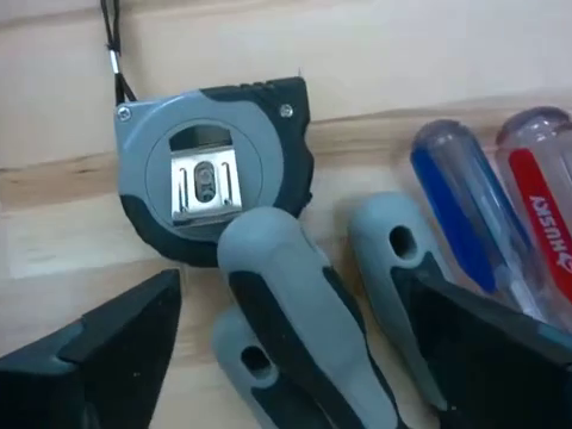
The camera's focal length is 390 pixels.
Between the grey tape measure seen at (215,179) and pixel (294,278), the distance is 4 centimeters.
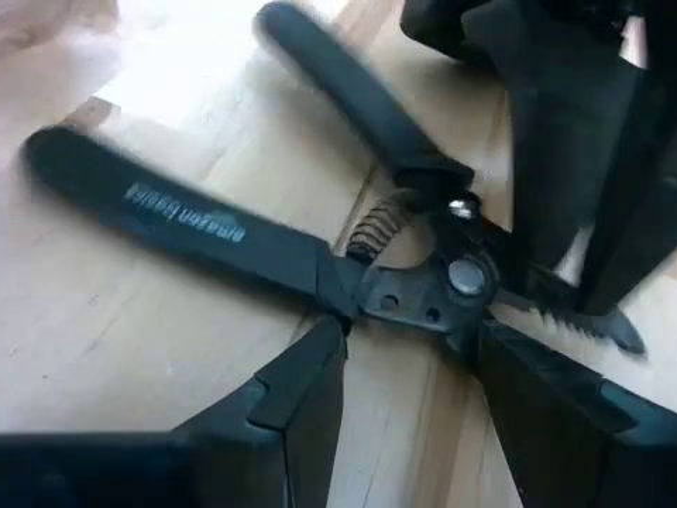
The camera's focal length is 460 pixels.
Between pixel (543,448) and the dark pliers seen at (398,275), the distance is 5 centimeters.
